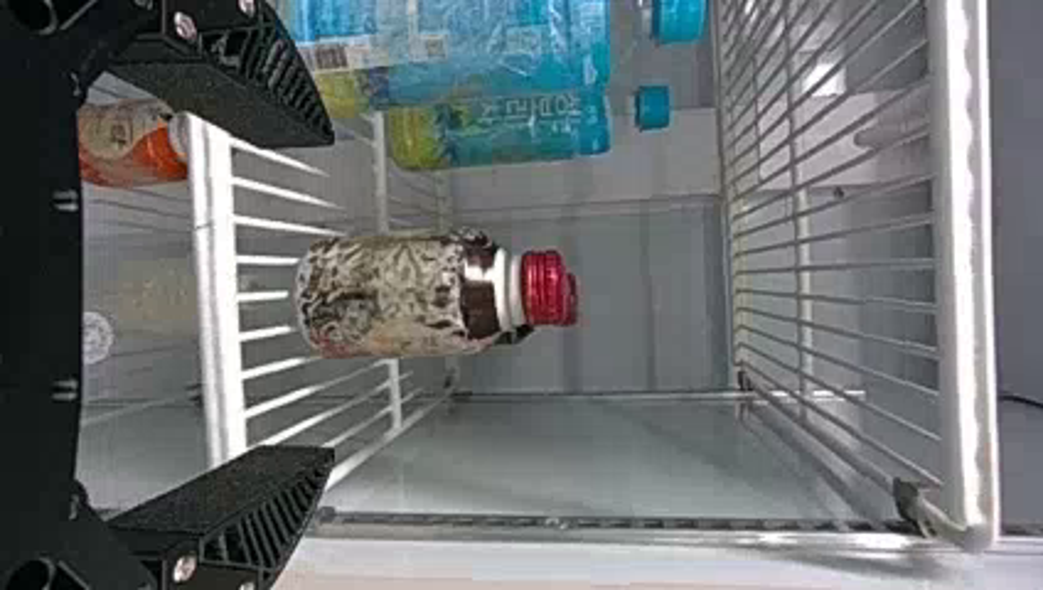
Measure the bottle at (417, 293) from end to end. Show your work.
Actual size ≈ 13.4 cm
Opposite edges: (296, 300), (571, 286)
Size in pixels = √((571 − 296)² + (300 − 286)²) = 275 px
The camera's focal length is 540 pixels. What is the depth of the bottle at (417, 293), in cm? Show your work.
Distance from the camera = focal length × actual size / size in pixels = 540 × 13.4 / 275 = 26.3 cm
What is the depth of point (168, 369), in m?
0.539
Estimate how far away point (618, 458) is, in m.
0.336
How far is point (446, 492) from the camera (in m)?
0.291
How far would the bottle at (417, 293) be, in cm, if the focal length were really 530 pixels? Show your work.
Distance from the camera = focal length × actual size / size in pixels = 530 × 13.4 / 275 = 25.8 cm
